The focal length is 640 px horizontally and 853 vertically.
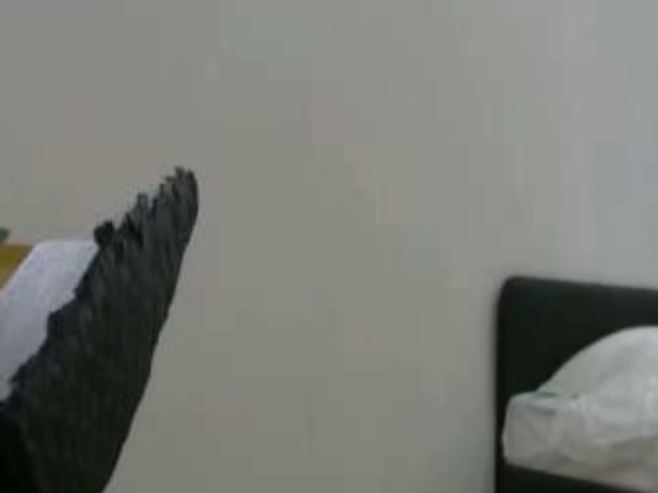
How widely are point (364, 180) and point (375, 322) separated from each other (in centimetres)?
33.9

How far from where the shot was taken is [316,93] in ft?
6.34

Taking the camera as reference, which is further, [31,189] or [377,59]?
[377,59]

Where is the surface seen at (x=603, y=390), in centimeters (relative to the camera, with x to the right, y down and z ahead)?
(94.9, 37.5, 212.0)

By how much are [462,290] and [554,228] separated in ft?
1.89

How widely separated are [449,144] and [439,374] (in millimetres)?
609

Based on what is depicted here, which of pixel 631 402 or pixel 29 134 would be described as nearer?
pixel 29 134

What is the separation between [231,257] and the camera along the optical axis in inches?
69.30

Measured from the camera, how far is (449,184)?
2226 millimetres

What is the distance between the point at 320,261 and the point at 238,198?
293 mm

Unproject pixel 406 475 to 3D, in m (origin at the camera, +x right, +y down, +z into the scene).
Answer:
(0.254, 0.548, 2.053)

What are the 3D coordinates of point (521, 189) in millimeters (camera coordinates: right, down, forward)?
(763, -167, 2442)

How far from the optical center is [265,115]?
1837mm

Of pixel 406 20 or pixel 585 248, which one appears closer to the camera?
pixel 406 20

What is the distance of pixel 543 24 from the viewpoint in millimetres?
2572

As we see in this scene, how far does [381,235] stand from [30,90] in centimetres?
102.6

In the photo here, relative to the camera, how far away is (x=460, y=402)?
2.21 m

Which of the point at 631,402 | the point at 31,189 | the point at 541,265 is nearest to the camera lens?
the point at 31,189

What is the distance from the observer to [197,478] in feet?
5.51

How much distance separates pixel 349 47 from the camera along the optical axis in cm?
200.9

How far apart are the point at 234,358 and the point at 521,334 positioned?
3.695 ft

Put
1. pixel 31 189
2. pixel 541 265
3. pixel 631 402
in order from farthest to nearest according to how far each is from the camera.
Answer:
pixel 541 265, pixel 631 402, pixel 31 189

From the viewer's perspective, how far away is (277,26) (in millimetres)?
1868
